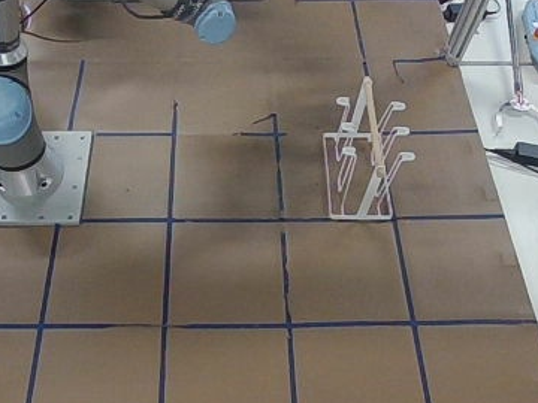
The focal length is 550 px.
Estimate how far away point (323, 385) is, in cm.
100.2
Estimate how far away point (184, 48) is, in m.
1.44
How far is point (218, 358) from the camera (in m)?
1.03
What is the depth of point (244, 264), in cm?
112.5
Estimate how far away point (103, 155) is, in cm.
126.4
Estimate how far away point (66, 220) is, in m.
1.18
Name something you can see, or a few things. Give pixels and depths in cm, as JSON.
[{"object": "white wire cup rack", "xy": [360, 170], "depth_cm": 123.2}, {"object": "wooden rack dowel", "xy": [378, 160], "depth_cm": 102.1}]
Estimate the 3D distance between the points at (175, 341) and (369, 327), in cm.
37.2
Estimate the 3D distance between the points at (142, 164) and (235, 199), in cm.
23.0
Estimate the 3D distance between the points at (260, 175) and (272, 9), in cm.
56.3
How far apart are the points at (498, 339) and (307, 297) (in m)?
0.36
